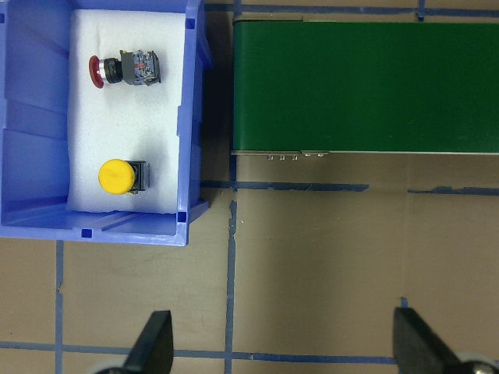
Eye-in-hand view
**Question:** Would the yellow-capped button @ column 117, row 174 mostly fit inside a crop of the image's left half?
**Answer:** yes

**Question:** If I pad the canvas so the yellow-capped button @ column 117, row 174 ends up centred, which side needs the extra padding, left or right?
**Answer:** left

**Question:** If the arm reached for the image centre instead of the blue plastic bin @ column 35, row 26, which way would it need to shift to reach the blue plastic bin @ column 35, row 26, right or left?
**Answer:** left

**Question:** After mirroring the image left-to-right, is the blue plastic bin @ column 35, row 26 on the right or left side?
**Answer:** right

